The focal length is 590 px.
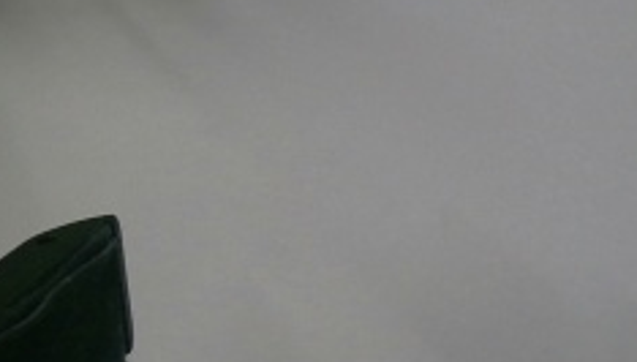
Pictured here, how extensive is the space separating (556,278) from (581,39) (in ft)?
0.429

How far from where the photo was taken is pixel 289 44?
0.901 ft

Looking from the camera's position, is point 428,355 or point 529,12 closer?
point 428,355

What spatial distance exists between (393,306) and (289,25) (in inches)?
6.69

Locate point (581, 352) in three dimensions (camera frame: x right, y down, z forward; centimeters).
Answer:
(6.6, 4.3, 14.2)

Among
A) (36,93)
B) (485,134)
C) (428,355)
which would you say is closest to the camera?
(428,355)

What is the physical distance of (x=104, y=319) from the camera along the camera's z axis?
0.275 ft

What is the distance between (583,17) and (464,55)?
62 millimetres

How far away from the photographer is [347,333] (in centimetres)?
15.8

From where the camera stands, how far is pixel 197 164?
0.220 metres

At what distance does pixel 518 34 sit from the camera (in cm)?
25.5

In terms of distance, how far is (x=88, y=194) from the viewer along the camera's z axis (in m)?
0.217

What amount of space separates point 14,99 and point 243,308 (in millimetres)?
170

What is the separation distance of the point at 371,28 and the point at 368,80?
43mm

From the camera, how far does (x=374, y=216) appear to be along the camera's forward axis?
0.615ft

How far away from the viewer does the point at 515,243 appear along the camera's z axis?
171mm

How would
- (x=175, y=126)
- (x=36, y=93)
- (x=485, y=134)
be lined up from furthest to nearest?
(x=36, y=93) → (x=175, y=126) → (x=485, y=134)

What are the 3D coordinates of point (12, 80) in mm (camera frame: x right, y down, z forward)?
(-142, -47, 288)

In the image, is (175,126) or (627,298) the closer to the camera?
(627,298)

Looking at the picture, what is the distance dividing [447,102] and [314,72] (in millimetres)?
61

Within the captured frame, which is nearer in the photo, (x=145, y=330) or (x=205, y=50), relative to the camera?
(x=145, y=330)

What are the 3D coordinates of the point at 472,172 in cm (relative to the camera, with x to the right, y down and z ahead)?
(5.2, -0.3, 19.5)

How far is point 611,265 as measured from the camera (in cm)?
16.0
